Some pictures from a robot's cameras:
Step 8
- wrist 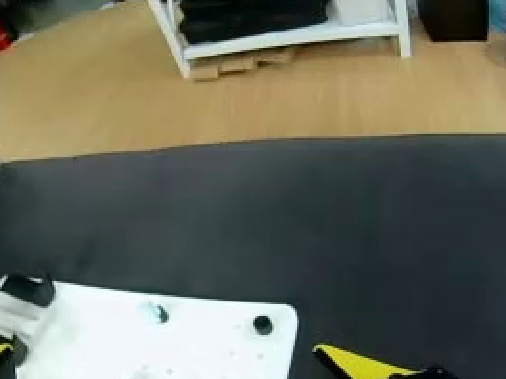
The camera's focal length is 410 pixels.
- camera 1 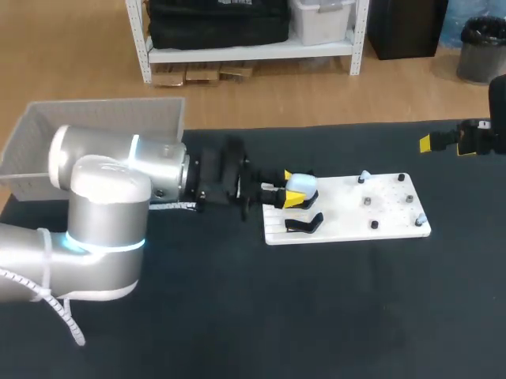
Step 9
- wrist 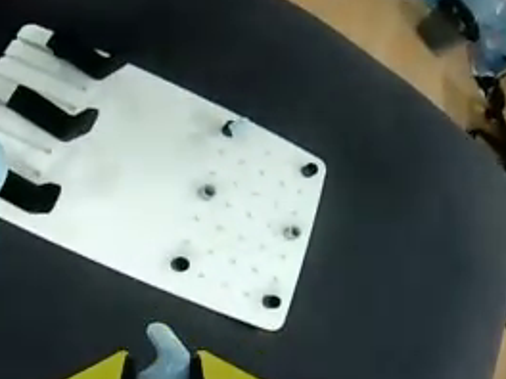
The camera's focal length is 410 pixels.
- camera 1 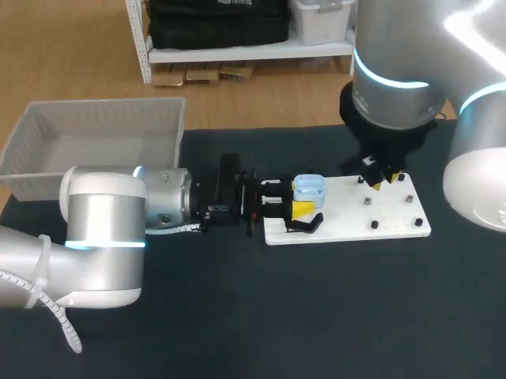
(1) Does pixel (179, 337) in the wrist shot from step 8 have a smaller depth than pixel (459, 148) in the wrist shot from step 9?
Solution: Yes
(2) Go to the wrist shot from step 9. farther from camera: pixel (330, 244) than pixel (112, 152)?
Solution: Yes
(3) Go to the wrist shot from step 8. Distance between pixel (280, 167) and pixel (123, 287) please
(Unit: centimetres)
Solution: 17.9
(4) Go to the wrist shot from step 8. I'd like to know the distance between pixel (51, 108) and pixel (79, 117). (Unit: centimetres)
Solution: 37.9
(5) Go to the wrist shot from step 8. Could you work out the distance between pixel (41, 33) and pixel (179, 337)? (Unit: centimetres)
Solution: 433.6
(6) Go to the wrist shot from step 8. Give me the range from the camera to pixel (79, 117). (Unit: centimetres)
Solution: 208.9
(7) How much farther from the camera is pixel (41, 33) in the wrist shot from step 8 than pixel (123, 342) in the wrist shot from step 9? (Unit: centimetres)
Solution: 335.6
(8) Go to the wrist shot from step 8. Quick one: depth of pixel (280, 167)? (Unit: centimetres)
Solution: 38.0
